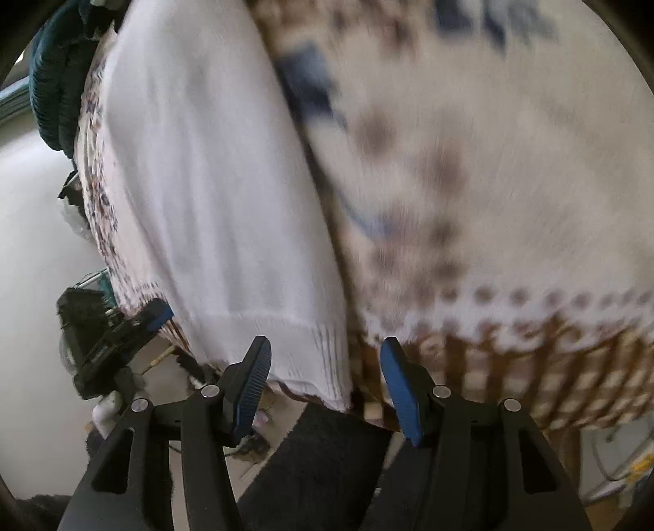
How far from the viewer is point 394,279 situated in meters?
0.136

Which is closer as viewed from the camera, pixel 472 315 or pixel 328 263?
pixel 472 315

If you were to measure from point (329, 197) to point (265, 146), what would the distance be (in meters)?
0.049

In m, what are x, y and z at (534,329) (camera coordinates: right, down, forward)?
(0.121, 0.029, 0.103)

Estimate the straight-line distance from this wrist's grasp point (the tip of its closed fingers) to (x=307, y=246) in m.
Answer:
0.061

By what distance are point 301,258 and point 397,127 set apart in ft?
0.314

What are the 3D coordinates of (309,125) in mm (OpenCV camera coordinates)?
(-8, -83, 117)

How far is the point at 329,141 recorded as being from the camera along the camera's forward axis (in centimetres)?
11.3

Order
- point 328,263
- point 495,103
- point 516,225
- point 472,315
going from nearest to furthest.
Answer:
point 495,103, point 516,225, point 472,315, point 328,263

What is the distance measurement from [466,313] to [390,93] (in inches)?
4.72

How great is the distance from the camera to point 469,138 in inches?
3.22

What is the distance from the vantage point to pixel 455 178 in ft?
0.313

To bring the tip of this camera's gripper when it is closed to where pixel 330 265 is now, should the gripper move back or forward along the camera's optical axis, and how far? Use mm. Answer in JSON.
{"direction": "forward", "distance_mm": 27}

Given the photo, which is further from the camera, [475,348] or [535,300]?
[475,348]

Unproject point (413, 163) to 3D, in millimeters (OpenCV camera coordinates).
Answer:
(41, -52, 100)

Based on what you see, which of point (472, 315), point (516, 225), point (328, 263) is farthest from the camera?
point (328, 263)

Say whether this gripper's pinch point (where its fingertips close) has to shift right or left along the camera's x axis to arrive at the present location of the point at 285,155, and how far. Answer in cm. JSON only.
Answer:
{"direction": "left", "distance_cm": 2.3}

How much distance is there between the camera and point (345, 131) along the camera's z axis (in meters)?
0.107

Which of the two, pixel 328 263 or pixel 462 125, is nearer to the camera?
pixel 462 125

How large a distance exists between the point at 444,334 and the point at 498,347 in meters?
0.038

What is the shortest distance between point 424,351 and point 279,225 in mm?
124

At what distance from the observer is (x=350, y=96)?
0.096m

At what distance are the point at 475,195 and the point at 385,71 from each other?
71mm

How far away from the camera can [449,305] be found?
0.126 m

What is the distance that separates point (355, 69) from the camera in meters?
0.087

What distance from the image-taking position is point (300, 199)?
140 mm

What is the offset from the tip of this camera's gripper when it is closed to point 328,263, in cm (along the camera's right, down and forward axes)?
(0.2, -4.6, 2.7)
